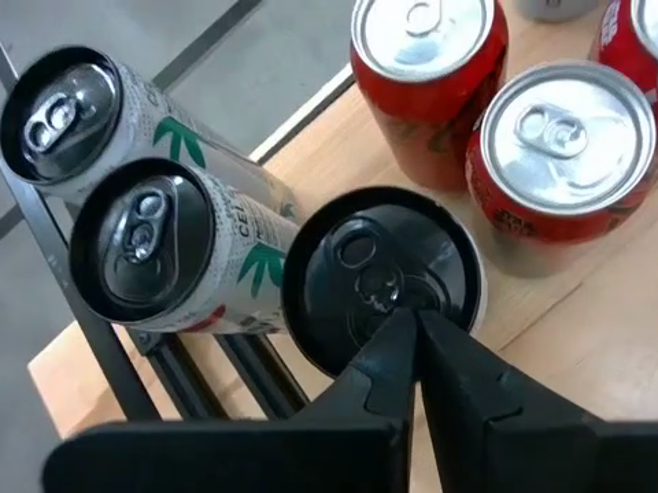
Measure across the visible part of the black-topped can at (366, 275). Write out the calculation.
True span ≈ 5.6 cm
Opposite edges: (285, 304), (472, 240)
Apparent span = √((472 - 285)² + (304 - 240)²) = 198 px
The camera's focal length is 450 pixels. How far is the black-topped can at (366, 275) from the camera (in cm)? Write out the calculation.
Distance = focal length · true span / apparent span = 450 · 5.6 / 198 = 12.7 cm
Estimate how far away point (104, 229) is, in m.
0.14
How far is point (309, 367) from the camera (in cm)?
27.9
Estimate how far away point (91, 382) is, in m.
0.37
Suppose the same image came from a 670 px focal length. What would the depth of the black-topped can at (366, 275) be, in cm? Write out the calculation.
Distance = focal length · true span / apparent span = 670 · 5.6 / 198 = 18.9 cm
